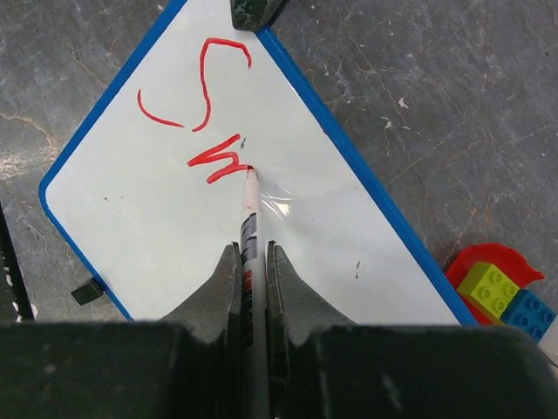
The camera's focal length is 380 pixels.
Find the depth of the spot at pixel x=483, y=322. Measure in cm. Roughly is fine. Close to 33 cm.
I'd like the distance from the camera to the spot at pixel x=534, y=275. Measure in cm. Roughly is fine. Roughly 34 cm.
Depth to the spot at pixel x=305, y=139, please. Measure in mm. About 171 mm from the camera.
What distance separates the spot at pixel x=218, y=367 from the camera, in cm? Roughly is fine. Maybe 5 cm.
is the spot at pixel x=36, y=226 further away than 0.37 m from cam No
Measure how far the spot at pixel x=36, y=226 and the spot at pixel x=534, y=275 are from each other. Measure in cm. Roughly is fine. My estimate is 42 cm.
